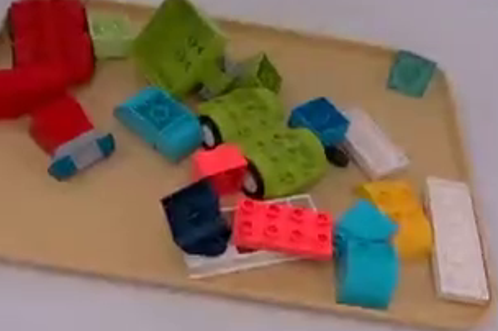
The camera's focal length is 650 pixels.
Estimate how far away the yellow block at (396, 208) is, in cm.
44.1
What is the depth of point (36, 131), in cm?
44.4
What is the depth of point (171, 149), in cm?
45.3
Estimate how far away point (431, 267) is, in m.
0.43
